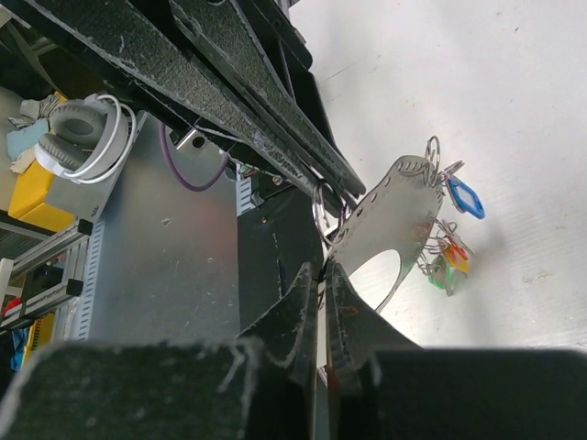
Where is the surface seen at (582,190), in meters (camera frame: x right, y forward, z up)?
(0.242, 0.310, 0.025)

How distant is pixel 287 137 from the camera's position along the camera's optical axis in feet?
0.421

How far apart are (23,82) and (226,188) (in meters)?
2.619

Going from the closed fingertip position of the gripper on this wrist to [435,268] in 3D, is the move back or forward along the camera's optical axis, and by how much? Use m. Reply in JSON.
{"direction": "forward", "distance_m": 0.212}

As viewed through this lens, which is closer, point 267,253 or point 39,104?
point 267,253

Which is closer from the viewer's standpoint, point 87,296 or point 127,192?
point 87,296

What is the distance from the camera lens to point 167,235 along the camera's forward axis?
2.090 ft

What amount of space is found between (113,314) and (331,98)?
474 mm

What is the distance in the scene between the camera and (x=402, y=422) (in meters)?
0.029

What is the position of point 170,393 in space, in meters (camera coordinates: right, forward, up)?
(-0.010, 0.031, -0.014)

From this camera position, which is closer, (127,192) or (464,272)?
(464,272)

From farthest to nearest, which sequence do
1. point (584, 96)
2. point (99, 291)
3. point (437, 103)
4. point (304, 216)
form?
point (99, 291) > point (304, 216) > point (437, 103) > point (584, 96)

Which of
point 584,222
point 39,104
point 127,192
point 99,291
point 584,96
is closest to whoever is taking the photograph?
point 584,222

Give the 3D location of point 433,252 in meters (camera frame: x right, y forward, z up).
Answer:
(0.132, 0.364, -0.031)

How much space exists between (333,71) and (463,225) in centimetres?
30.0

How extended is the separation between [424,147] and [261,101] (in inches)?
13.03

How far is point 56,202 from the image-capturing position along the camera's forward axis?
3.004ft

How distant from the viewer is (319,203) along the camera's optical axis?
5.15 inches

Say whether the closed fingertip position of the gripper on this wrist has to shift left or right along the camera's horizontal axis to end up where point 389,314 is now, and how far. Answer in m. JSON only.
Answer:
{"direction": "right", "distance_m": 0.081}

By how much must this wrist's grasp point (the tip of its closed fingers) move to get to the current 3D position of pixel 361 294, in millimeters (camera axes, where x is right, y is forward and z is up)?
(59, 250, -57)

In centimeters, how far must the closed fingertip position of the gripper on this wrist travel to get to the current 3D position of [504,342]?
23.8

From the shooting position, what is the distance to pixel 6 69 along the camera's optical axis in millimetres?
2479

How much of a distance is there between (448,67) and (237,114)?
38.9 cm

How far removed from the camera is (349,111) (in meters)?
0.502

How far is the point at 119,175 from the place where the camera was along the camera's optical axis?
0.799 meters

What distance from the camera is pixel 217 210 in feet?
1.924

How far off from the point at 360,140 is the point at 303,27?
266mm
